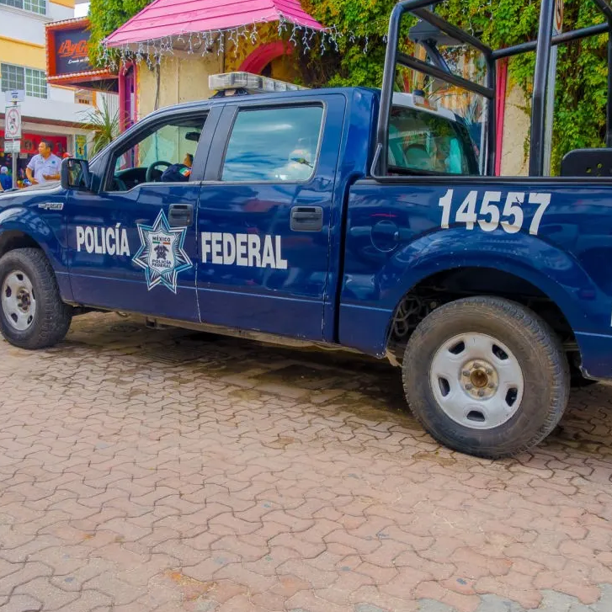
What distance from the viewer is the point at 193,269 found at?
4.72 meters

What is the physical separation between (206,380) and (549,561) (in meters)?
3.03

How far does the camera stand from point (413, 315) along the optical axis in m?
4.35

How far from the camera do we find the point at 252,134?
459 centimetres

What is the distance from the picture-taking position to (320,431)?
13.6 ft

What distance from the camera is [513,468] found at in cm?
364

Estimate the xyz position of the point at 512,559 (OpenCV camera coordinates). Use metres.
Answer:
(0.81, 1.00, 2.72)

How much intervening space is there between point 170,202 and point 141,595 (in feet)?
9.61

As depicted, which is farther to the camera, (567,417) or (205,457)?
(567,417)

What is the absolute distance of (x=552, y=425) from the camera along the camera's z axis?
3514mm

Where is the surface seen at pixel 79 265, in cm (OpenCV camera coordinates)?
(-177, -32, 544)

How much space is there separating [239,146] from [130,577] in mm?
2927

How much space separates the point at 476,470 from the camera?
141 inches

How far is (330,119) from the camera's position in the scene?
13.9ft

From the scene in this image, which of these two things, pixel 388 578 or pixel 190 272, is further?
pixel 190 272

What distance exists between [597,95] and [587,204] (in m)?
5.39

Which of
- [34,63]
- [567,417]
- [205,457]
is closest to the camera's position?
[205,457]

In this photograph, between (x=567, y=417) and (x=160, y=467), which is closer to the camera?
(x=160, y=467)

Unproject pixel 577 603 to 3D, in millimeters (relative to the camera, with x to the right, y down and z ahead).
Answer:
(952, 1043, 2429)

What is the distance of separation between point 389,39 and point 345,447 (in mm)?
2282

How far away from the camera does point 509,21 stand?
8332 millimetres

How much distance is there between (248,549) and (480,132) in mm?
4152

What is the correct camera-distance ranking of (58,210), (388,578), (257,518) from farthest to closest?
(58,210) → (257,518) → (388,578)
